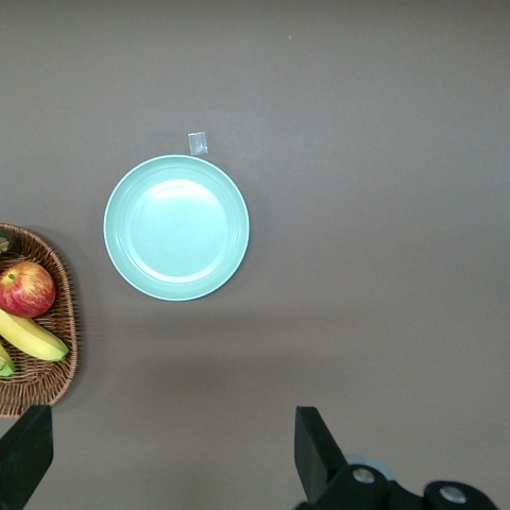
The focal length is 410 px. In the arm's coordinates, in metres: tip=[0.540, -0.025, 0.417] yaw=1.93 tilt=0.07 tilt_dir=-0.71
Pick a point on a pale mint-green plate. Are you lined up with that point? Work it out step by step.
Pale mint-green plate: pixel (177, 220)
Where the gripper would land: (211, 268)
Offset right in the image ≈ -0.047 m
Offset up in the image ≈ 0.067 m
Image right, in the arm's axes = (cos(yaw), sin(yaw)) = (cos(1.93), sin(1.93)) = (-0.352, 0.936)
Image up, in the arm's axes = (-sin(yaw), cos(yaw)) = (-0.936, -0.352)
Move = offset right × image right + offset up × image up = -0.047 × (-0.352, 0.936) + 0.067 × (-0.936, -0.352) = (-0.046, -0.068) m
New position = tip + move = (0.540, -0.025) + (-0.046, -0.068) = (0.494, -0.093) m
Length of the move = √((-0.046)² + (-0.068)²) = 0.082 m
Lined up (within 0.02 m)? 0.082 ≥ 0.02, so no
